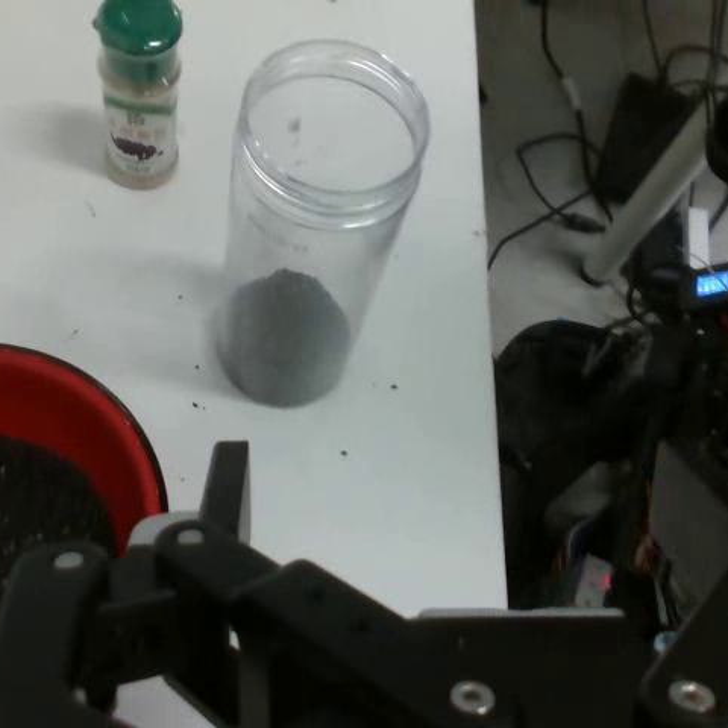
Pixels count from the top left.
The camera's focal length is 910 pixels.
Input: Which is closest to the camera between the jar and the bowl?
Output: jar
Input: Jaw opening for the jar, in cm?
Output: 6.0
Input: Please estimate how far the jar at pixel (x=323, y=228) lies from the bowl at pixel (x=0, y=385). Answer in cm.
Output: 16.3
